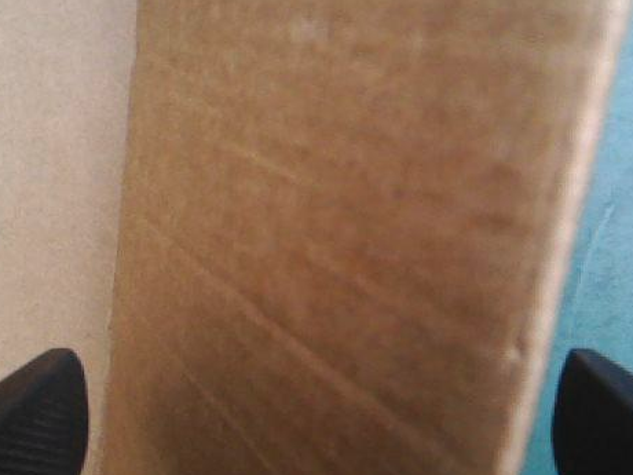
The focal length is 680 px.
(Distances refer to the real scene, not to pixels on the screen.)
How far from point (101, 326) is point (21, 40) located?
2.89 inches

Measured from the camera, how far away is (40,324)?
178 millimetres

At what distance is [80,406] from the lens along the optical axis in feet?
0.392

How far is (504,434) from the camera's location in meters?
0.062

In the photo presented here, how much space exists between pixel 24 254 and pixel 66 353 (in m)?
0.068

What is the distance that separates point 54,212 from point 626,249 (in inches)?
5.52

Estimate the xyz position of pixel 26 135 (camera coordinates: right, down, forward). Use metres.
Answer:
(-0.071, -0.025, 0.167)

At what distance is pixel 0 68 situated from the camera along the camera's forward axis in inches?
6.43

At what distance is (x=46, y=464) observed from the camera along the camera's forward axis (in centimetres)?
10.6

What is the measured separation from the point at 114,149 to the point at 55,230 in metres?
0.026

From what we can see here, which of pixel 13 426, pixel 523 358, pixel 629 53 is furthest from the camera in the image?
pixel 629 53

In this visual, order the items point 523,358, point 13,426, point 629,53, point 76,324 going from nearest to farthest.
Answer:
1. point 523,358
2. point 13,426
3. point 629,53
4. point 76,324

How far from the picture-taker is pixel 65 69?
0.533ft

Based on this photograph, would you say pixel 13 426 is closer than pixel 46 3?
Yes

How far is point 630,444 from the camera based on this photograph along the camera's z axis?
9.7 cm

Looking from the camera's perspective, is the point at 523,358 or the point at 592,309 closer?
the point at 523,358

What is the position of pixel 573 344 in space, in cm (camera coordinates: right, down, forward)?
(6.3, 2.6, 17.0)

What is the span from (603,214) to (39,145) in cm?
13.7

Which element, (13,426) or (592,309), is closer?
(13,426)

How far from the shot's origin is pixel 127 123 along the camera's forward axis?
6.45 inches

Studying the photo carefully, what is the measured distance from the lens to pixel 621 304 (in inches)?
6.57

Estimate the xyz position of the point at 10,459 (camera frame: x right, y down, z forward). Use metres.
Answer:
(-0.042, 0.031, 0.095)

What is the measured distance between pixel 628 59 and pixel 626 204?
3.3cm
